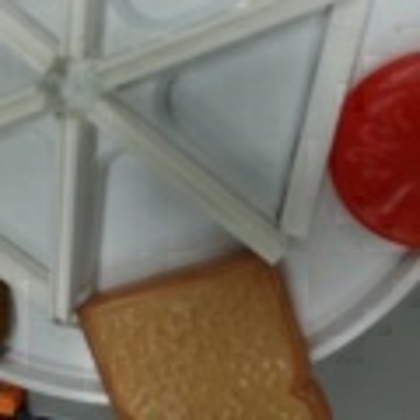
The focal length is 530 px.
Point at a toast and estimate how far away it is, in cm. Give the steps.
Location: (222, 337)
Endpoints: (110, 389), (300, 329)
Span in the image = √((300 - 110)² + (389 - 329)²) = 199 px
Actual span ≈ 7.9 cm
Depth = focal length × actual span / span in the image = 530 × 7.9 / 199 = 21.0 cm
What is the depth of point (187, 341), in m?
0.20
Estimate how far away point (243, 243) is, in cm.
19.9
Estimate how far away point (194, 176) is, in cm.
17.5
